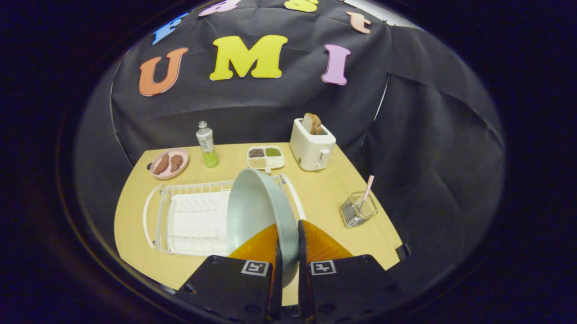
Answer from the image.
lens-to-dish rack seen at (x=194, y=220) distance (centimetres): 34
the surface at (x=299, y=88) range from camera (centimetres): 66
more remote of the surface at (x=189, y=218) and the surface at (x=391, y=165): surface at (x=391, y=165)
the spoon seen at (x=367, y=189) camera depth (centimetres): 40
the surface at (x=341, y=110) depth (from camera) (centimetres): 81
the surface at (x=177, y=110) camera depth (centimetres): 52
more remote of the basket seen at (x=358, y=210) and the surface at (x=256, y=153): surface at (x=256, y=153)
